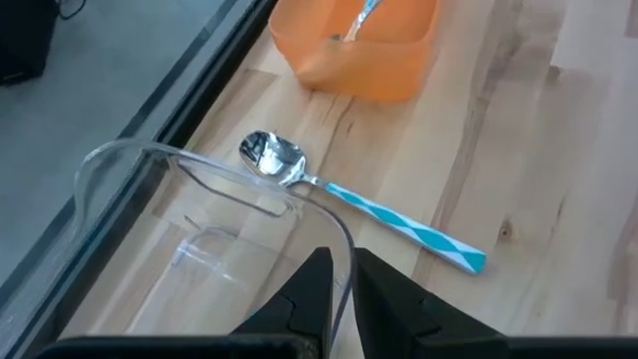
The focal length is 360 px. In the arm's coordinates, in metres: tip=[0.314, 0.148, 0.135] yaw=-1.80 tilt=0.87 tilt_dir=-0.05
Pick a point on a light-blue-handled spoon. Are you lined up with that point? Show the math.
Light-blue-handled spoon: at (274, 158)
Spot straight below the gripper: (371, 330)
Gap right in the image ≈ -0.064 m
Gap up in the image ≈ 0.128 m
Image right, in the arm's axes = (cos(yaw), sin(yaw)) = (cos(-1.80), sin(-1.80)) = (-0.227, -0.974)
Image up, in the arm's axes = (-sin(yaw), cos(yaw)) = (0.974, -0.227)
Move = gap right × image right + gap up × image up = -0.064 × (-0.227, -0.974) + 0.128 × (0.974, -0.227) = (0.139, 0.033) m
Goal = tip + move = (0.314, 0.148) + (0.139, 0.033) = (0.453, 0.181) m
Distance to move = √(0.139² + 0.033²) = 0.143 m
Lined up (within 0.02 m)? 0.143 ≥ 0.02, so no
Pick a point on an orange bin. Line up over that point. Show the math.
Orange bin: at (370, 67)
Spot straight below the gripper: (371, 330)
Gap right in the image ≈ 0.018 m
Gap up in the image ≈ 0.184 m
Image right, in the arm's axes = (cos(yaw), sin(yaw)) = (cos(-1.80), sin(-1.80)) = (-0.227, -0.974)
Image up, in the arm's axes = (-sin(yaw), cos(yaw)) = (0.974, -0.227)
Move = gap right × image right + gap up × image up = 0.018 × (-0.227, -0.974) + 0.184 × (0.974, -0.227) = (0.175, -0.059) m
Goal = tip + move = (0.314, 0.148) + (0.175, -0.059) = (0.489, 0.089) m
Distance to move = √(0.175² + (-0.059)²) = 0.185 m
Lined up already (within 0.02 m)? 0.185 ≥ 0.02, so no
